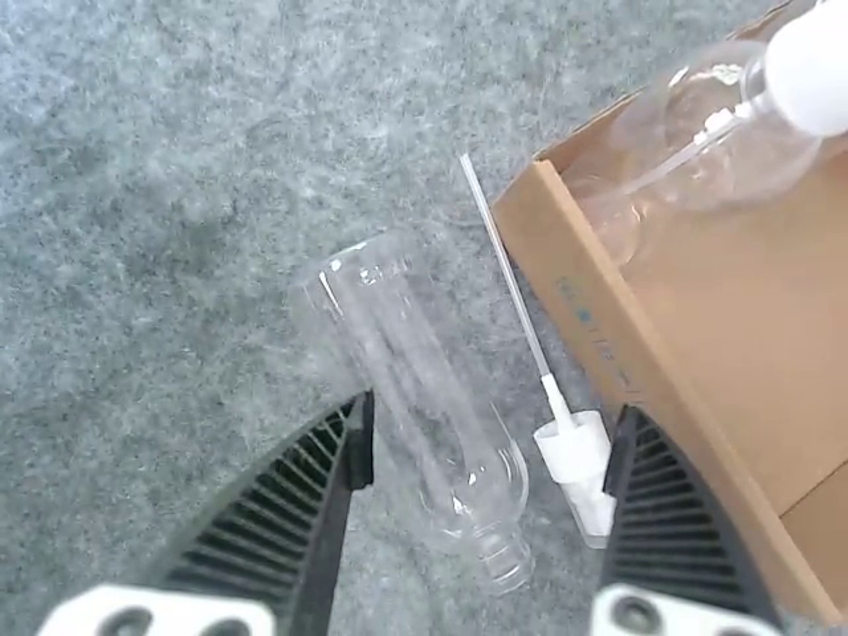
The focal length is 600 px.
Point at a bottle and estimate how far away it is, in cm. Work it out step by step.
Pixel: (363, 301)
Opposite edges: (337, 253), (510, 590)
Apparent span = sqrt((510 - 337)^2 + (590 - 253)^2) = 379 px
Physical span ≈ 14.3 cm
Distance from the camera = focal length * physical span / apparent span = 600 * 14.3 / 379 = 22.6 cm
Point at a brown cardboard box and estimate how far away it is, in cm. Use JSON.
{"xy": [722, 331], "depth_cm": 26.8}
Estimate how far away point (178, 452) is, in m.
0.21
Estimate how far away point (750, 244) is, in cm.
27.8
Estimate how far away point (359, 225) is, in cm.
24.2
